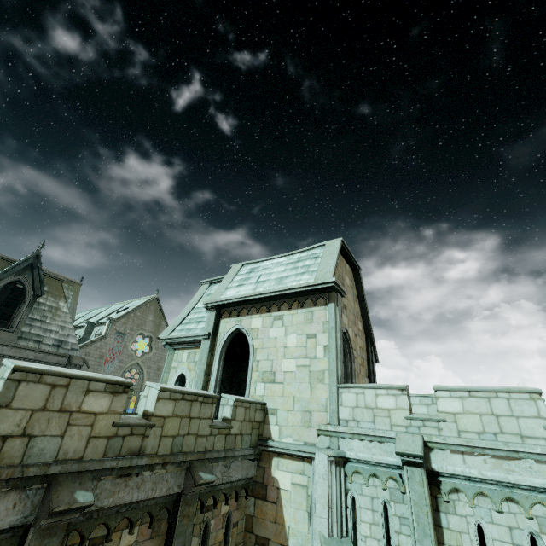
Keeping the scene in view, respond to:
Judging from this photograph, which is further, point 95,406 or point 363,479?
point 363,479

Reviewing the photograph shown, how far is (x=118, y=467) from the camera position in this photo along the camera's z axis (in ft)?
18.2

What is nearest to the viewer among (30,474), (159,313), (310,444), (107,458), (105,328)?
(30,474)

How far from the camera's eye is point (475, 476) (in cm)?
672

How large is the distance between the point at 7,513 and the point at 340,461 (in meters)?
7.76

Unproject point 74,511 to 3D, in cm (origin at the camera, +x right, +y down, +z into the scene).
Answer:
(-340, 409, 468)

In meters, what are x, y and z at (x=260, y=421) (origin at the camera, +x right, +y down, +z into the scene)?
(-0.45, 5.43, 10.02)

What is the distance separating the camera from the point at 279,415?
998 centimetres

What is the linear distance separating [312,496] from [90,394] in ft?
23.1

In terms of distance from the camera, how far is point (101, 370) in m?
36.5

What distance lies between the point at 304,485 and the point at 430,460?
3.87 meters

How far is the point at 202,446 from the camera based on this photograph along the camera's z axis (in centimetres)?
761

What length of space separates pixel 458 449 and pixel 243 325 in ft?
28.4

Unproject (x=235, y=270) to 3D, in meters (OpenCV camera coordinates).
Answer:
(-2.09, -0.17, 15.39)

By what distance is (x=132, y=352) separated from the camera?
4050 cm

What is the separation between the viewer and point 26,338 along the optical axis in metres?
18.7

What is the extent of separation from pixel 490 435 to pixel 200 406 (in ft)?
25.0

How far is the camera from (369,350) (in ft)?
47.6

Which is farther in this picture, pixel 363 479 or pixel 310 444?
pixel 310 444

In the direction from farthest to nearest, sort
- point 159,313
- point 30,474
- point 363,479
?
point 159,313, point 363,479, point 30,474

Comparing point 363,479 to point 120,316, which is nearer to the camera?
point 363,479

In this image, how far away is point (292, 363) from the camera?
34.9 ft

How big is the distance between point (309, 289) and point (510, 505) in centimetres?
779
